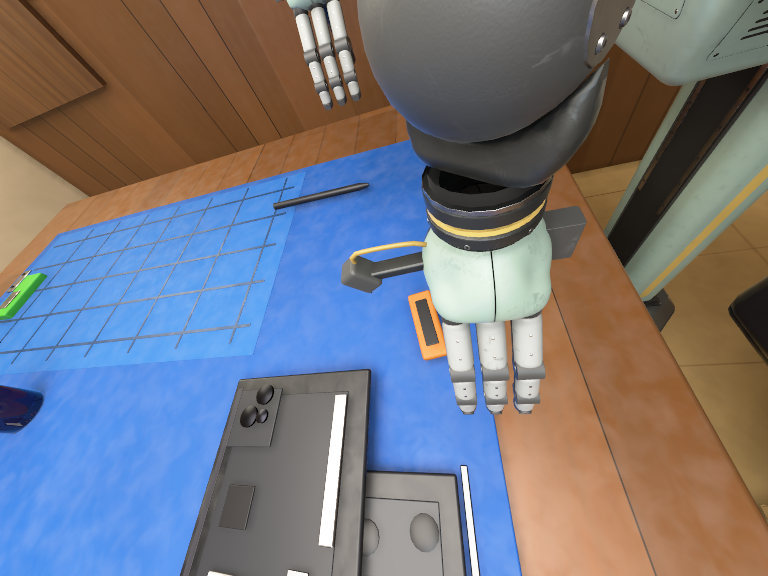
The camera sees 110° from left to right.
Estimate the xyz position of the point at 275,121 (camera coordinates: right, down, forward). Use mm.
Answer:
(-540, -829, 1345)

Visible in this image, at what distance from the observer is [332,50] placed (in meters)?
0.370

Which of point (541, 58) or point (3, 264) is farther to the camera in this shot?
point (3, 264)

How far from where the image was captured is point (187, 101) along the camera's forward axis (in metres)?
1.279

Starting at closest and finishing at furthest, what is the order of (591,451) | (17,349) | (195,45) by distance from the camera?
(591,451) < (17,349) < (195,45)

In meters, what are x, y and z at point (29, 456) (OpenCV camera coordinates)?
(-0.769, 0.366, 0.587)

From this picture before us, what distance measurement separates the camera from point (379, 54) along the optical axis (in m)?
0.076

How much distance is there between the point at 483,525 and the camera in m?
0.330

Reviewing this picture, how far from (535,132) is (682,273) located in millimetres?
1561

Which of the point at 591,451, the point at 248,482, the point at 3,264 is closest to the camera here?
the point at 591,451

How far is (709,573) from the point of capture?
0.890ft

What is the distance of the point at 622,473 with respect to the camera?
32.6cm

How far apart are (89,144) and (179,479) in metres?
1.951

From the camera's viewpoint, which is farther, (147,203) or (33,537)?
(147,203)

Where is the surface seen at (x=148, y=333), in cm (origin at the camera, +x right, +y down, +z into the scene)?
(-59.9, 11.6, 68.8)

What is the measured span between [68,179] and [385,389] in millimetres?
2441

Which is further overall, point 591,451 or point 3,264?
point 3,264

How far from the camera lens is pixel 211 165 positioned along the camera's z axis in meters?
1.163

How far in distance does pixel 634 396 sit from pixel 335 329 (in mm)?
470

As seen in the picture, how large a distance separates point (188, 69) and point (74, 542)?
5.205 ft

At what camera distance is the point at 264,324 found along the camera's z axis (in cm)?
59.7

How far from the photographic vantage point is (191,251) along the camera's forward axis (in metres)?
0.833

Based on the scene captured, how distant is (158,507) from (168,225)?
0.874m
